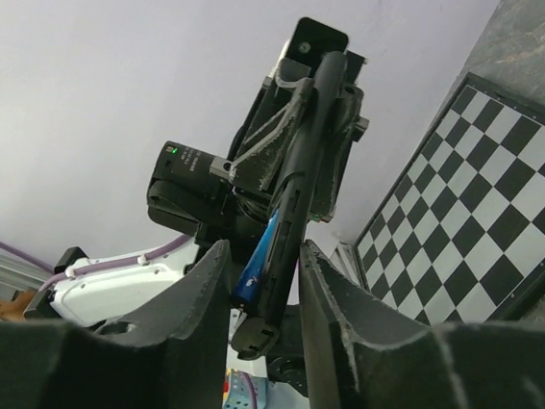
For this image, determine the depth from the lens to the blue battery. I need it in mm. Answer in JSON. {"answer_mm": 143}
